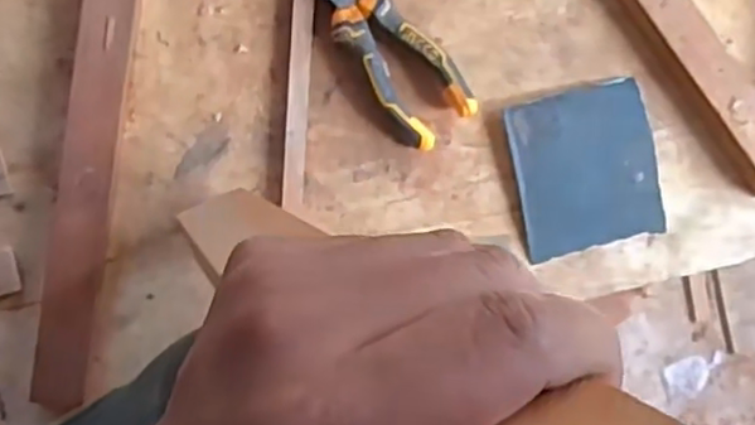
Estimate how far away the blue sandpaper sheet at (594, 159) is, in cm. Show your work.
Endpoints: (569, 86), (599, 246)
Real size ≈ 11.5 cm
Apparent size = √((599 − 569)² + (246 − 86)²) = 163 px
Focal length ≈ 810 px
Distance = focal length × real size ÷ apparent size = 810 × 11.5 ÷ 163 = 57.1 cm
